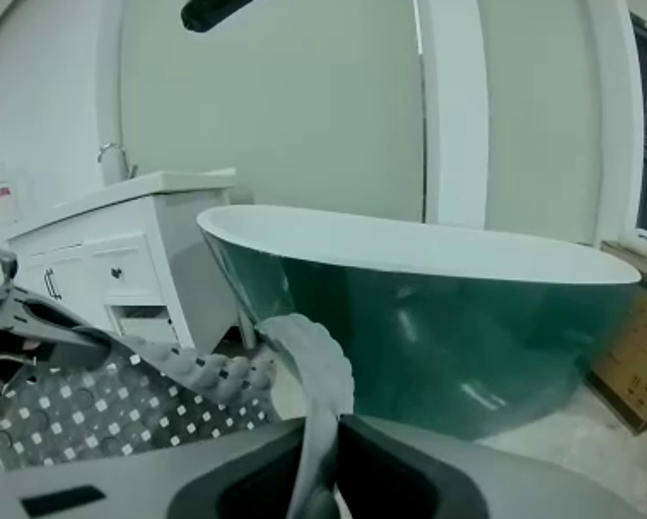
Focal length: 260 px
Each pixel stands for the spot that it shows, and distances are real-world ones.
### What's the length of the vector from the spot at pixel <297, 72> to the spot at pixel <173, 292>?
106.0 cm.

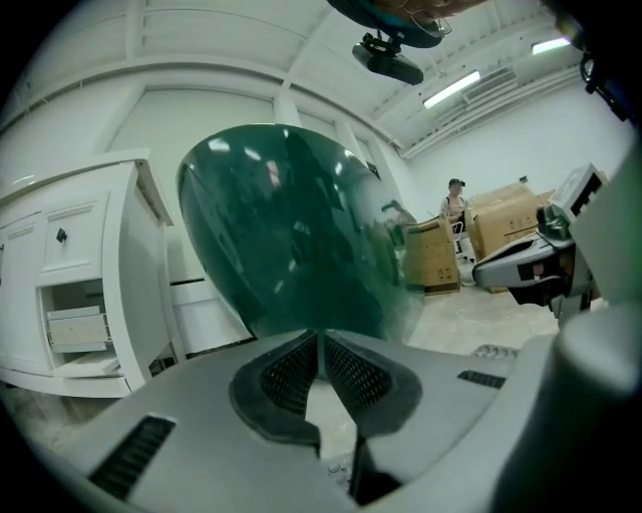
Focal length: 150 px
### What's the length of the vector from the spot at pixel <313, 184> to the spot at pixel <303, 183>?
1.5 cm.

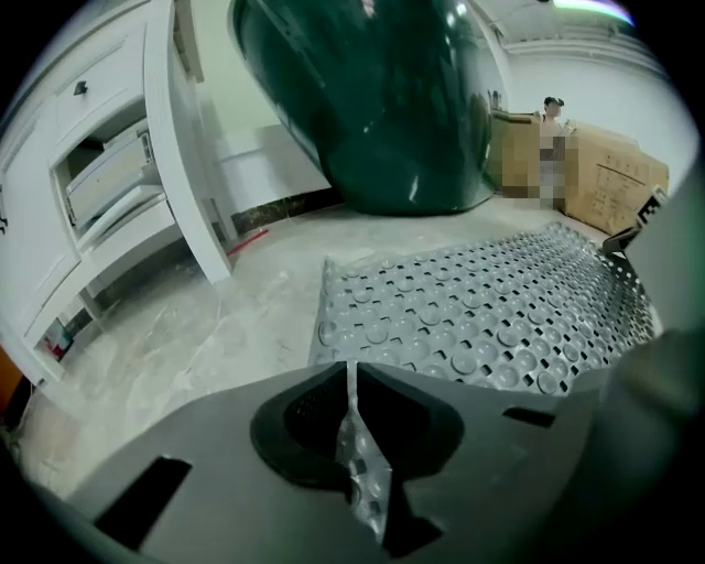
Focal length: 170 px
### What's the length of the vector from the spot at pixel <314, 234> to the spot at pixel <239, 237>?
41.1 cm.

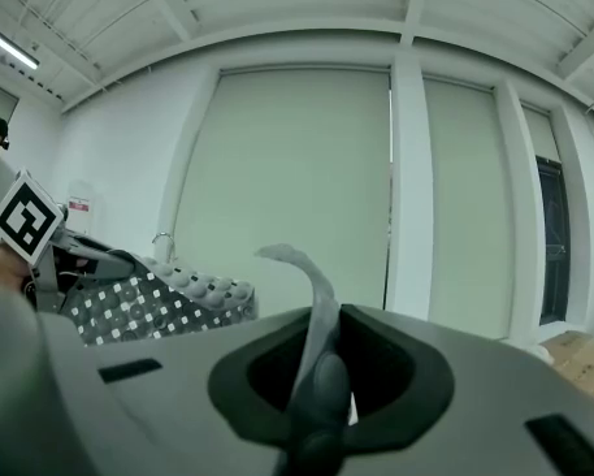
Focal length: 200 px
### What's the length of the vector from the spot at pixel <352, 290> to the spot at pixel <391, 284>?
24.6 cm.

